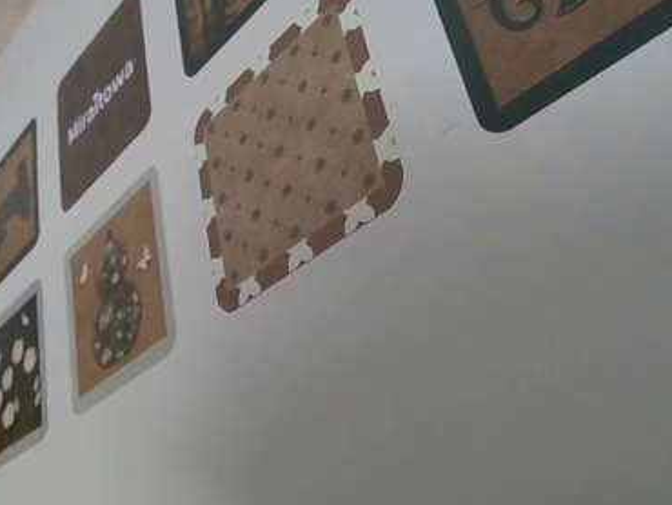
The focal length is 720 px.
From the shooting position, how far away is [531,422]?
7.3 centimetres

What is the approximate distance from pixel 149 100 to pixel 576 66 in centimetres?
9.2

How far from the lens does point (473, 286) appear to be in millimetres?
82

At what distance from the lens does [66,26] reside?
0.611ft

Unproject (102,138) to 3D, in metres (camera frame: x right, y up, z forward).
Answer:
(-0.052, 0.025, 0.157)

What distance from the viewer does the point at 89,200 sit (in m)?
0.155

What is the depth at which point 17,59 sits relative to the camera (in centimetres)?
20.9

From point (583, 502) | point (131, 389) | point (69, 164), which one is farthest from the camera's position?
point (69, 164)

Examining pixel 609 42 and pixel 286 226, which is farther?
pixel 286 226

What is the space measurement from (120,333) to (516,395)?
3.34 inches

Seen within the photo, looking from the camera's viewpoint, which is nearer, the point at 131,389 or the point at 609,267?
the point at 609,267

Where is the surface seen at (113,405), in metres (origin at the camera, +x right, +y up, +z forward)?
(-0.042, -0.029, 0.131)

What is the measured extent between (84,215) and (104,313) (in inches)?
1.08

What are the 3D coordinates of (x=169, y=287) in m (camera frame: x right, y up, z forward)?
(-0.030, -0.006, 0.126)

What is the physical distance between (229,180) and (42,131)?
89 millimetres

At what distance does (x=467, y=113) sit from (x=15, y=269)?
0.442 ft

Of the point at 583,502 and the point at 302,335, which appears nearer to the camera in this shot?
the point at 583,502

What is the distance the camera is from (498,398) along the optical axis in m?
0.076

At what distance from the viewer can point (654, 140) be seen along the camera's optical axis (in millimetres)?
72

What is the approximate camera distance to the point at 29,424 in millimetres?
155

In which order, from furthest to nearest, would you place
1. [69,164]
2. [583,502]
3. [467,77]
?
[69,164]
[467,77]
[583,502]

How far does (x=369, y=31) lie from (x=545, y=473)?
6.4 cm

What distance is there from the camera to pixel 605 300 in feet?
0.233
